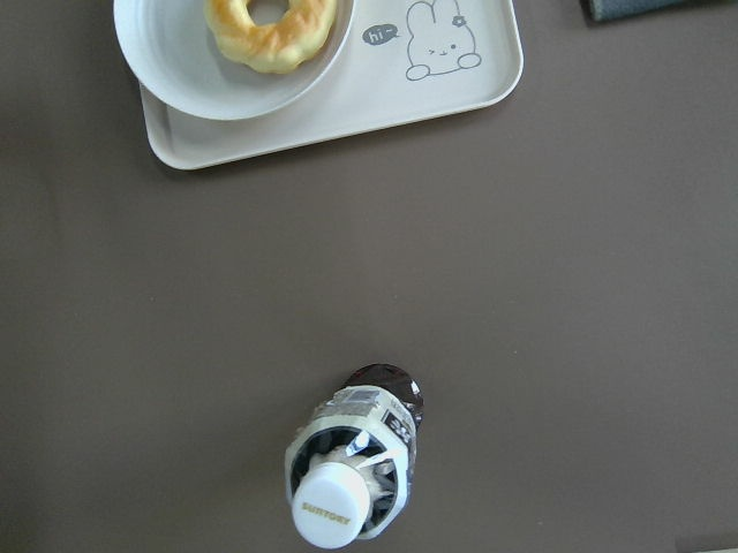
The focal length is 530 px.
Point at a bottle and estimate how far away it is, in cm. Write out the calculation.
Position in the image: (349, 463)
Opposite edges: (290, 445), (413, 465)
Apparent span = sqrt((413 - 290)^2 + (465 - 445)^2) = 125 px
Real span: about 6.1 cm
Distance from the camera = focal length * real span / apparent span = 530 * 6.1 / 125 = 25.9 cm
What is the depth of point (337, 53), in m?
0.407
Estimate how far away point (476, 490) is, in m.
0.414
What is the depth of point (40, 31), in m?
0.470
